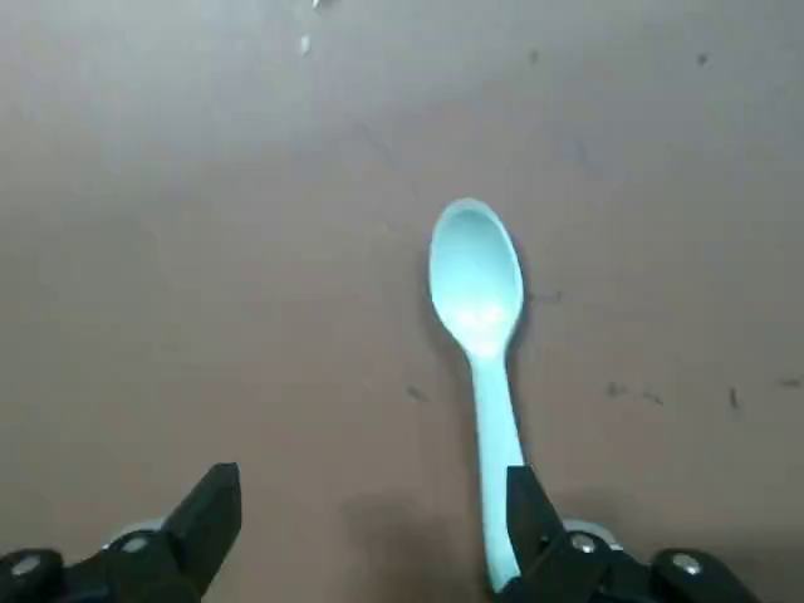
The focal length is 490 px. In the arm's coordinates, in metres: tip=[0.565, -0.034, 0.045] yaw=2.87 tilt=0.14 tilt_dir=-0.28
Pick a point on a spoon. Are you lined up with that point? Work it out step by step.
Spoon: at (475, 277)
Going straight down, the gripper lands at: (396, 427)
Error right in the picture ≈ 0.031 m
Error up in the picture ≈ 0.061 m
Picture right, in the arm's axes = (cos(yaw), sin(yaw)) = (cos(2.87), sin(2.87)) = (-0.963, 0.268)
Picture up, in the arm's axes = (-sin(yaw), cos(yaw)) = (-0.268, -0.963)
Move = error right × picture right + error up × picture up = 0.031 × (-0.963, 0.268) + 0.061 × (-0.268, -0.963) = (-0.046, -0.050) m
Goal = tip + move = (0.565, -0.034) + (-0.046, -0.050) = (0.519, -0.084) m
Distance to move = √((-0.046)² + (-0.050)²) = 0.068 m
Lined up (within 0.02 m)? 0.068 ≥ 0.02, so no
